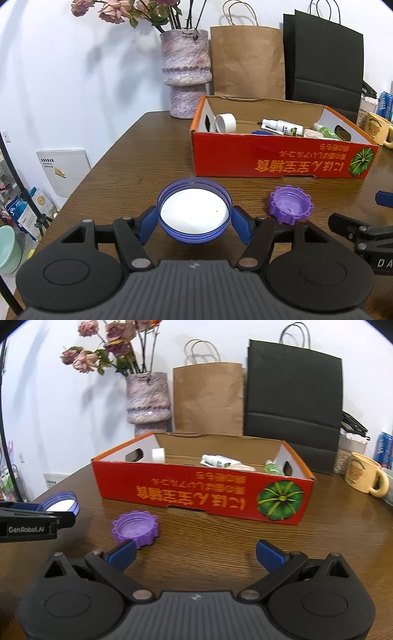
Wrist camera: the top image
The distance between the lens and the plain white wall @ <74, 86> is 22.3 inches.
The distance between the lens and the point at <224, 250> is 6.7 inches.
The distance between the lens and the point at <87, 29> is 17.3 inches.
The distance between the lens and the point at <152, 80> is 21.5 inches.
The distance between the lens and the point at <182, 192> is 6.9 inches.
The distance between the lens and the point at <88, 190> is 9.9 inches.
